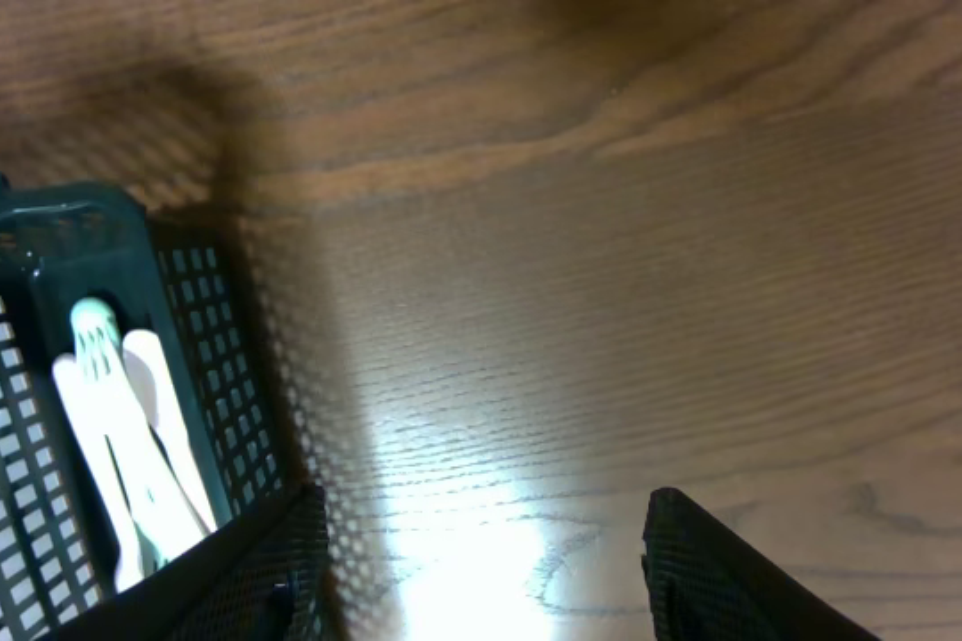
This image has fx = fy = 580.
<question>Can you see if the black basket at (20, 250) is left of the fingertips? (Y/N)</question>
<answer>Y.</answer>
<question>How far is it, along the gripper's heading, from the fingertips to the black basket at (20, 250) in centimetres?</question>
<answer>Around 15.6 centimeters.</answer>
